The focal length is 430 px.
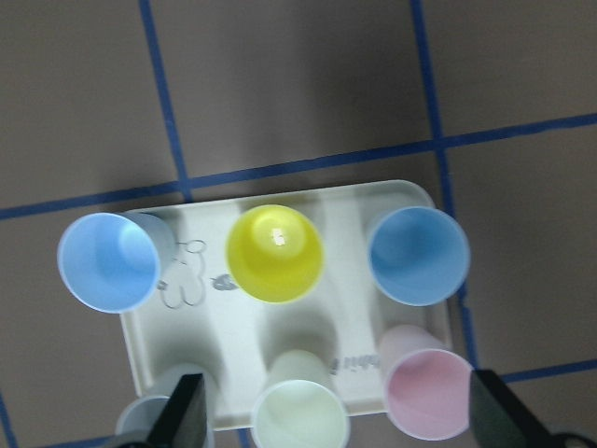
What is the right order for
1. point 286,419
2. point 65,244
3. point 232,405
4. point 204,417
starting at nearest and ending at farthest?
1. point 204,417
2. point 65,244
3. point 286,419
4. point 232,405

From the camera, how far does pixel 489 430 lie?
130 mm

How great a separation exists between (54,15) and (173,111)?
0.383ft

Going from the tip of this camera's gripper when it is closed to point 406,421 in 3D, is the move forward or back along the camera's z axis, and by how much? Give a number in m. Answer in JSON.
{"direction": "forward", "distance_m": 0.142}

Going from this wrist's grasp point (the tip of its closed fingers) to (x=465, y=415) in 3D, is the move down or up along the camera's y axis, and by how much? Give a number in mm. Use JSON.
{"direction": "down", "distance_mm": 74}

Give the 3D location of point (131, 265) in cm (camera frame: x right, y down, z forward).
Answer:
(-14.2, 3.5, 35.6)

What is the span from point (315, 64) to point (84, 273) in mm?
239

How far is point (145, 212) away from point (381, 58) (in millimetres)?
225

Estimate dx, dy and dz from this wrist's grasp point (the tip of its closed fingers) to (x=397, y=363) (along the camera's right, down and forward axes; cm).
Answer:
(5.7, 4.3, 15.1)

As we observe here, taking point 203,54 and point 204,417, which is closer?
point 204,417

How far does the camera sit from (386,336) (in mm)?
355

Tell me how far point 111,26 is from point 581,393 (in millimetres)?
485

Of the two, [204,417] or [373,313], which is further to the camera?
[373,313]

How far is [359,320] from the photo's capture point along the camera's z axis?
1.186 feet

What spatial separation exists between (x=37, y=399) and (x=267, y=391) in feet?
0.71

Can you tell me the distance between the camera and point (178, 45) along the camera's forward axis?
33.5 cm

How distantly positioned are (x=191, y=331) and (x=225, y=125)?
174 millimetres

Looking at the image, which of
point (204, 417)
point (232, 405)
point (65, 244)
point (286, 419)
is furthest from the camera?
point (232, 405)

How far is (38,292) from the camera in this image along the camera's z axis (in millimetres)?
362

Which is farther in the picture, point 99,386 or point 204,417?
point 99,386

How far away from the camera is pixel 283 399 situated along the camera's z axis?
351 mm

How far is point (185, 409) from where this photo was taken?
0.402 ft

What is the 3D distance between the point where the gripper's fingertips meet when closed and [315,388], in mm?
207

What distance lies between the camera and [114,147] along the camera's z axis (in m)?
0.35

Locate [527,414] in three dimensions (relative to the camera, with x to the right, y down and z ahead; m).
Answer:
(0.060, 0.051, 0.115)

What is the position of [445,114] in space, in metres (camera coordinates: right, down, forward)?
(0.112, -0.086, 0.340)

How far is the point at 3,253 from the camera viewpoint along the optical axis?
1.172 ft
